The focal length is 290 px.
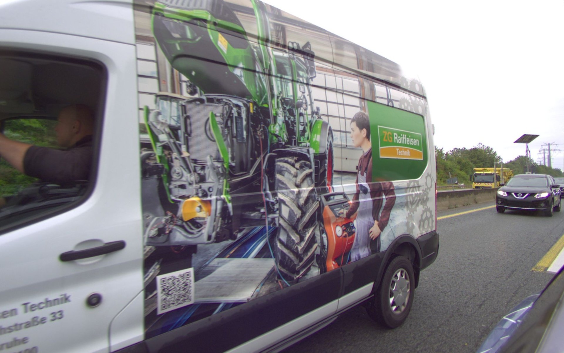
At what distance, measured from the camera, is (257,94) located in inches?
64.3

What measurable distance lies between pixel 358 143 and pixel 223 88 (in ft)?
4.38

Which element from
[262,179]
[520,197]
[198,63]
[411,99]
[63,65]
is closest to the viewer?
[63,65]

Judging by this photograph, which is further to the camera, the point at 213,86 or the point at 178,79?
the point at 213,86

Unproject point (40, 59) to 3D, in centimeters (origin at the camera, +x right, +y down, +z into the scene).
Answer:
(-97, -45, 119)

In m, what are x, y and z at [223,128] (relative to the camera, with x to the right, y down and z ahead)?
(-0.29, -0.22, 1.54)

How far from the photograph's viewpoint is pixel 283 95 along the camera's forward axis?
2.03 metres

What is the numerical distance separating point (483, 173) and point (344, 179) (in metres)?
40.6

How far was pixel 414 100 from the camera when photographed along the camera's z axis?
3.24 m

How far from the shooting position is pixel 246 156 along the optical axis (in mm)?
1575

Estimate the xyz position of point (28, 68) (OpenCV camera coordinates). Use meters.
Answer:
(-1.16, -0.47, 1.36)

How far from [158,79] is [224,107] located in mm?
337

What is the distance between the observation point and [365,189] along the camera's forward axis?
2.47 m

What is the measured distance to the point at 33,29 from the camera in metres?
1.19

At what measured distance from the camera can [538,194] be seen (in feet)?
37.6

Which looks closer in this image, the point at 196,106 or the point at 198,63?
the point at 196,106

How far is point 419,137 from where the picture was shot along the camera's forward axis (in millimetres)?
3291

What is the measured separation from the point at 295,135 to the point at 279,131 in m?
0.11

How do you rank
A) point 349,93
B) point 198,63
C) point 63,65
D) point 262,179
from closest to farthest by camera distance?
point 63,65 < point 198,63 < point 262,179 < point 349,93

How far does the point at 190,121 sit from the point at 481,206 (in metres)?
16.9

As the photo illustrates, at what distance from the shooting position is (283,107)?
2011 millimetres

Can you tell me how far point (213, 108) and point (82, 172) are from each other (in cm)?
65

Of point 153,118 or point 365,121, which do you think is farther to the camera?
point 365,121
